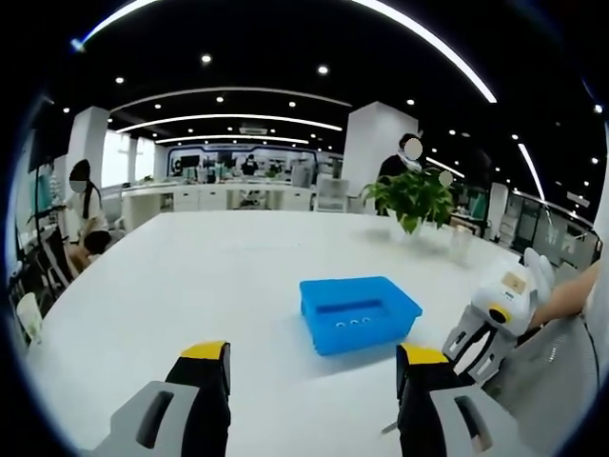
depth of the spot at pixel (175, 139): 4.13 m
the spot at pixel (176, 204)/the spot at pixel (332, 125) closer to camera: the spot at pixel (176, 204)
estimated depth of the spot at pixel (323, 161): 4.95 m
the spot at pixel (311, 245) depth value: 0.65 m
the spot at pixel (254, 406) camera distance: 0.16 m
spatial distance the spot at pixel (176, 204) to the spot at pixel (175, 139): 3.89 m
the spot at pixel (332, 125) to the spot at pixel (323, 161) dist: 1.03 m
